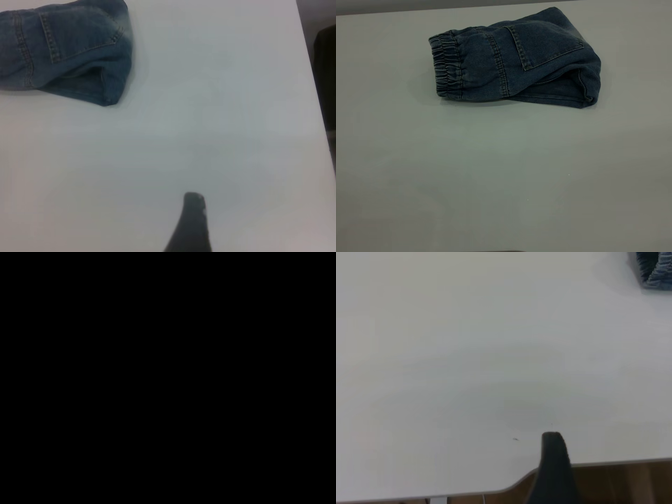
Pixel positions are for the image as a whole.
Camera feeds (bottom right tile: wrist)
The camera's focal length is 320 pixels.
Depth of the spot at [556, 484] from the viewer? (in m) 0.090 metres
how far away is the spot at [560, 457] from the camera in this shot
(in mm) 104 millimetres
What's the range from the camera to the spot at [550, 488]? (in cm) 8.8 centimetres
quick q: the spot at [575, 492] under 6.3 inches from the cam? Yes
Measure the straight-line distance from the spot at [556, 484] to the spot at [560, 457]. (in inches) 0.6 inches
